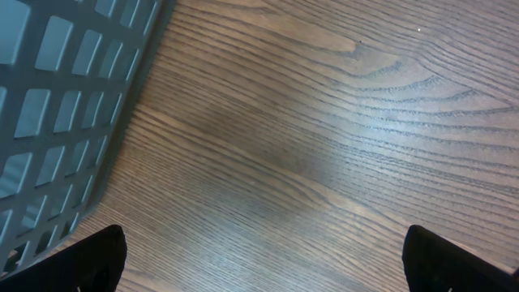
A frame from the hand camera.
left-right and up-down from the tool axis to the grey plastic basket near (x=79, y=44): left 3.9in / up 2.4in
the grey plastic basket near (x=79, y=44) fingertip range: 5.6in
